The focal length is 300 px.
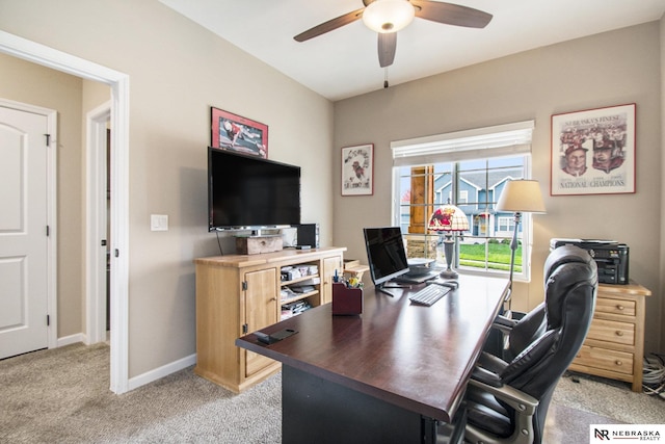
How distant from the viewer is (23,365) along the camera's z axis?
7.93ft

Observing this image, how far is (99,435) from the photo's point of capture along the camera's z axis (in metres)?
1.67

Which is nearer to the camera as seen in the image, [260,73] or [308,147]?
[260,73]

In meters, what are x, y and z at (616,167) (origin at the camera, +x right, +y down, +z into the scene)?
(2.43, -0.46, 2.55)

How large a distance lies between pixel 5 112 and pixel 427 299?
3692 millimetres

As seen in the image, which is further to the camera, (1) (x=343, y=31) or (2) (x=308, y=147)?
(2) (x=308, y=147)

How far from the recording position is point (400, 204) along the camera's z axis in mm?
3760

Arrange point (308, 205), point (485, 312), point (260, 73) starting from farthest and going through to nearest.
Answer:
point (308, 205) > point (260, 73) > point (485, 312)

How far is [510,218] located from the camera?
3094mm

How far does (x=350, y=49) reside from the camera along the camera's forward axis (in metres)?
2.85

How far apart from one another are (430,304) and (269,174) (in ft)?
5.98

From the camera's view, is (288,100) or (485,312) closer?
(485,312)

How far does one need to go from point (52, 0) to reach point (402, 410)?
2.78m

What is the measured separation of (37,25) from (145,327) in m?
1.99

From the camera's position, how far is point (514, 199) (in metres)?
2.53

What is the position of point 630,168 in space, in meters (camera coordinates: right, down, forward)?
(2.50, -0.44, 2.50)

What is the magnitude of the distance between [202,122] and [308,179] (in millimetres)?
1441

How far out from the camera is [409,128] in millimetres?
3557

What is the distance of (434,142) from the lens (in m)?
3.38

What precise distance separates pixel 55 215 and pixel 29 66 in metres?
1.34

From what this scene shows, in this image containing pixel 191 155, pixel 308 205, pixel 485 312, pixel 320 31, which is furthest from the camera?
pixel 308 205

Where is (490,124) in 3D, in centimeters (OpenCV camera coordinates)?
(164, -101, 308)

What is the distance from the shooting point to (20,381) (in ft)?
7.15
